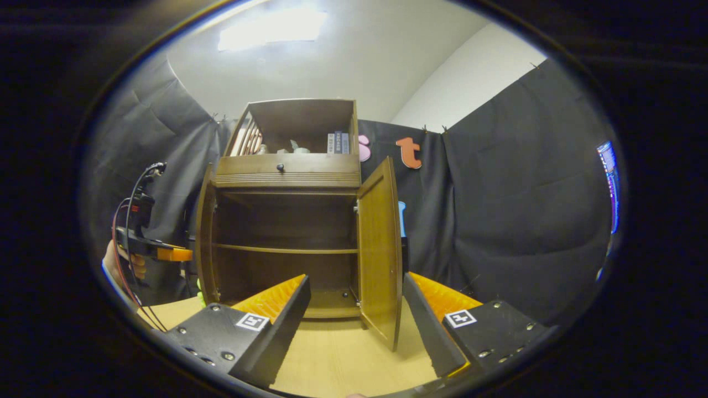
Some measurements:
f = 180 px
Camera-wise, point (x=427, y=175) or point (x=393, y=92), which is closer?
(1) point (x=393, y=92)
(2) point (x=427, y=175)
(2)
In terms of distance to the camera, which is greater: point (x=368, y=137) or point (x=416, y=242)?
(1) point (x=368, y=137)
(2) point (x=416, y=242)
(1)
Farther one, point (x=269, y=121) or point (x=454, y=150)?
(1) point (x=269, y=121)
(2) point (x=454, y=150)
(2)
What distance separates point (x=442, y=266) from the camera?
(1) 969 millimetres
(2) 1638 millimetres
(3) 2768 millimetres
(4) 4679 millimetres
(1)
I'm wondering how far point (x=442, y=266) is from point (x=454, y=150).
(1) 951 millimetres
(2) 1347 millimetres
(1)
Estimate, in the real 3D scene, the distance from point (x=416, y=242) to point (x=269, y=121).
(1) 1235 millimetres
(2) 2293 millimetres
(1)
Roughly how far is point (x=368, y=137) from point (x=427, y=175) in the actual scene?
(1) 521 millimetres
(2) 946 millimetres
(1)
